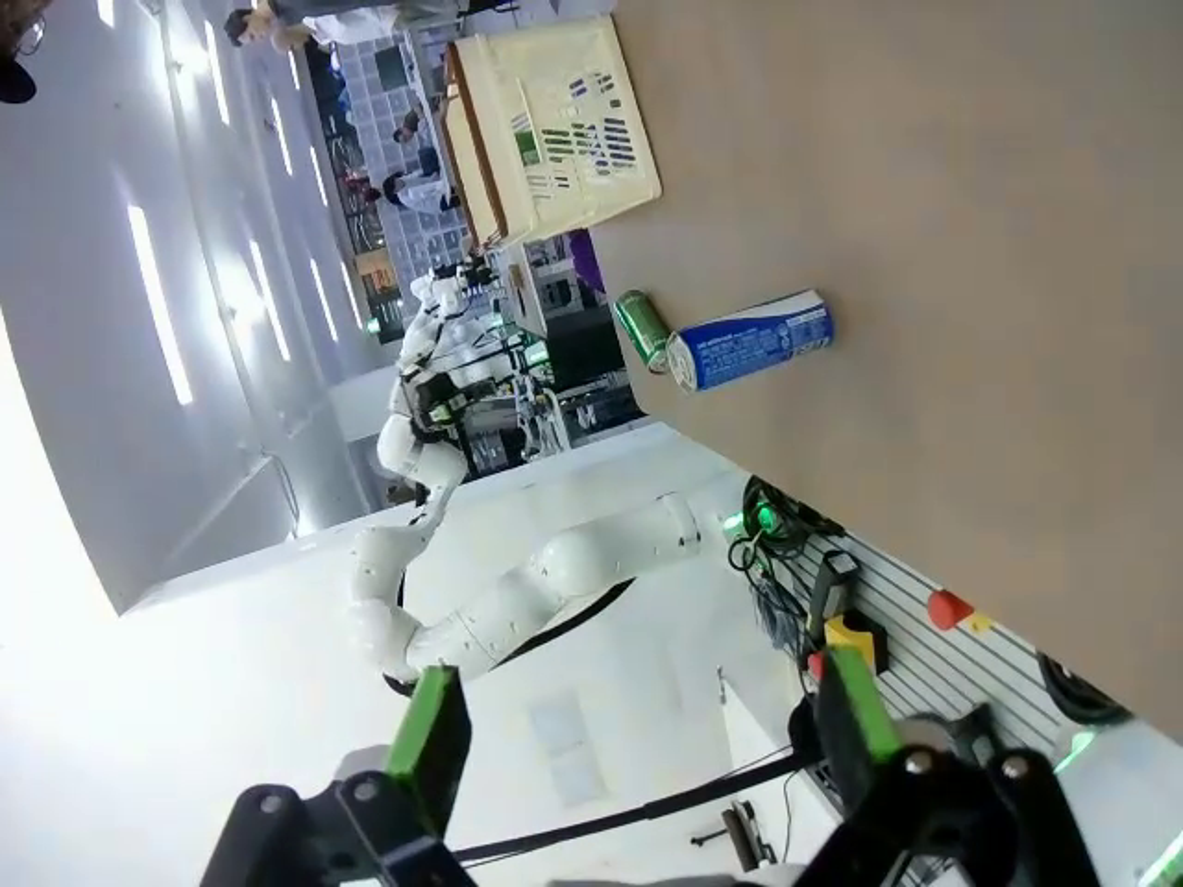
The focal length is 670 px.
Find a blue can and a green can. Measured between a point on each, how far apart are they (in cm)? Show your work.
Blue can: pixel (756, 342), depth ≈ 50.4 cm
Green can: pixel (642, 331), depth ≈ 91.4 cm
Gap across the image ≈ 10.4 cm
Depth gap = 91.4 − 50.4 = 41.0 cm
Distance = √(gap across the image² + depth gap²) = √(10.4² + 41.0²) = 42.3 cm
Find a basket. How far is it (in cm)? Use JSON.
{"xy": [555, 119], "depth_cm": 71.6}
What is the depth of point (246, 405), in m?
3.614
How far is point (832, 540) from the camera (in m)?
0.885
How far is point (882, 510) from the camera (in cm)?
53.2
